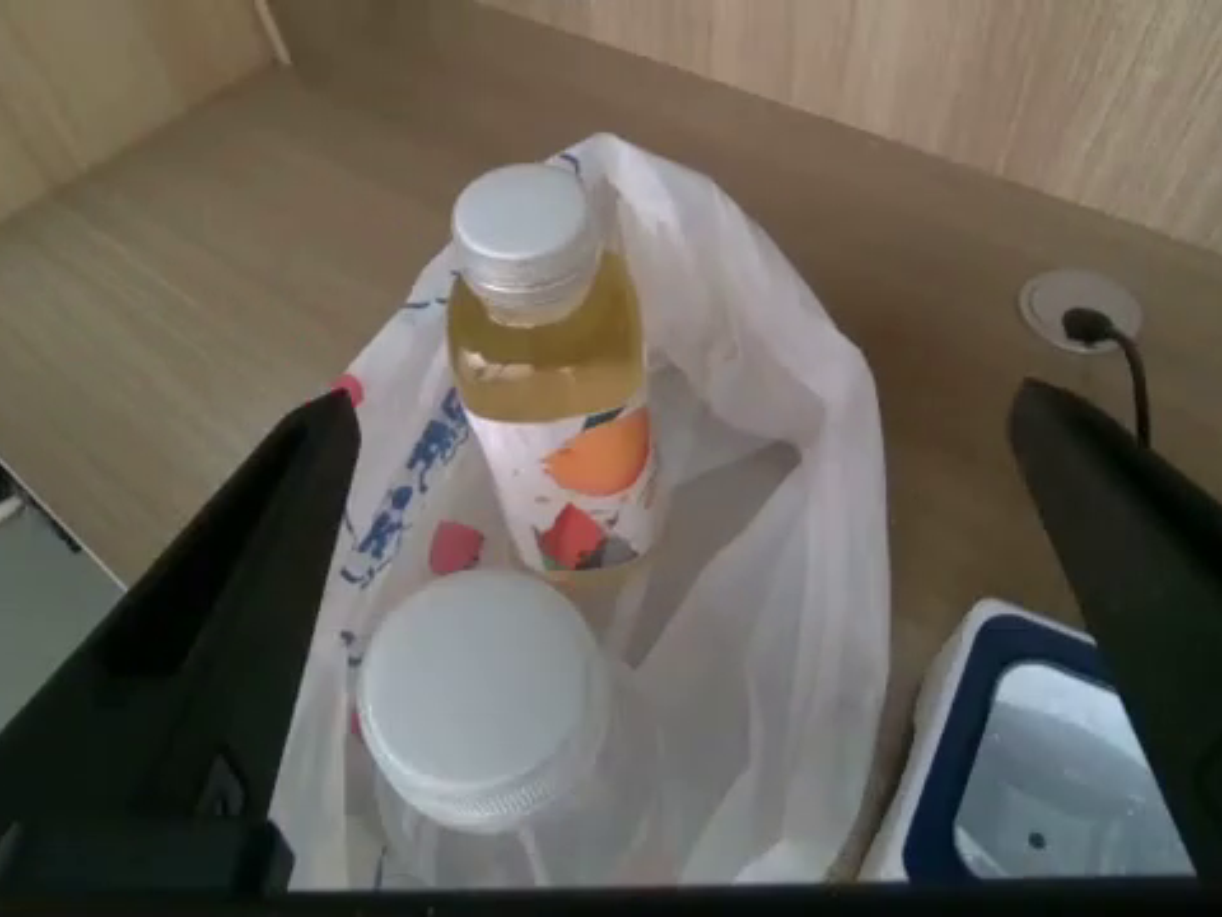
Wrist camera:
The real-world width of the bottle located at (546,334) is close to 2.4 in.
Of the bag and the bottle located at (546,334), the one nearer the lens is the bottle.
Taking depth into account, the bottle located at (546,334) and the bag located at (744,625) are 5.8 in apart.
